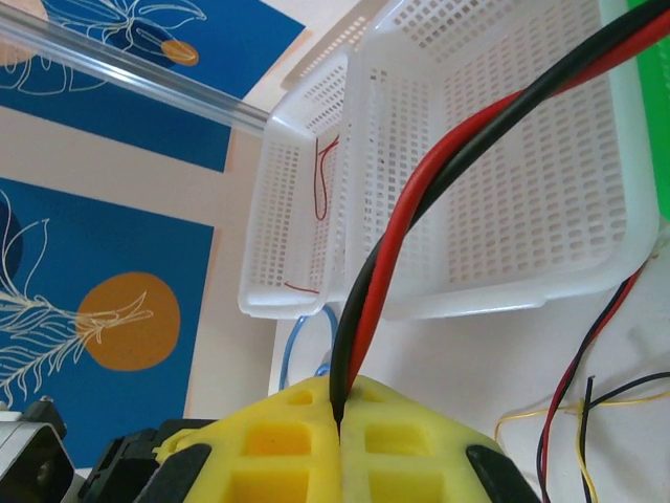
Prompt: Can you estimate how far the spot at pixel (125, 45) is from the spot at pixel (105, 322) in centimetres?
Response: 45.2

Prompt: Can you estimate how far the spot at pixel (506, 335) is from the spot at pixel (21, 134) in centimetres?
Response: 73.1

Prompt: Can you estimate how far the spot at pixel (308, 256) is from the spot at pixel (237, 330) in centimetres?
Response: 21.4

Prompt: So how far away from us is the spot at pixel (125, 45) in this picture in centimetres?
Response: 66.9

Prompt: Let me know the depth of the spot at pixel (550, 399). (in centimetres)
Response: 32.6

Prompt: In this image, which is closer: the spot at pixel (506, 335) or the spot at pixel (105, 322)?
Response: spot at pixel (506, 335)

Prompt: Depth reading at the spot at pixel (21, 134) in centimetres?
Response: 62.6

